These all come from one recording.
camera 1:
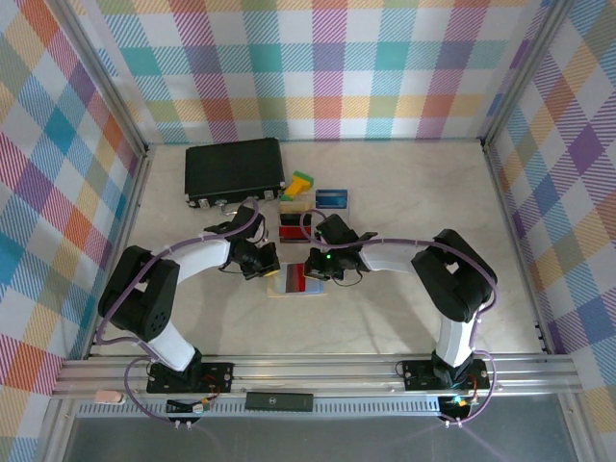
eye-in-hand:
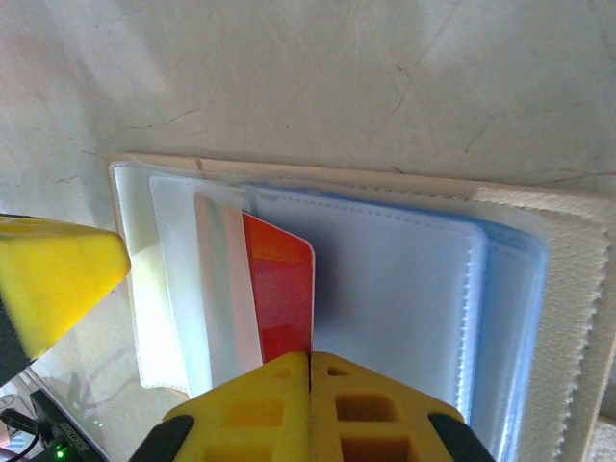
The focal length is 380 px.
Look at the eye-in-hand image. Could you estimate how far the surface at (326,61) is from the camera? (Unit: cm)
8.2 cm.
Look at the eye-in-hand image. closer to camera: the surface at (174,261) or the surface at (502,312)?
The surface at (502,312).
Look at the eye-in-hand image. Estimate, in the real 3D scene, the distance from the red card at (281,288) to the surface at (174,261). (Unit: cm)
6.2 cm.
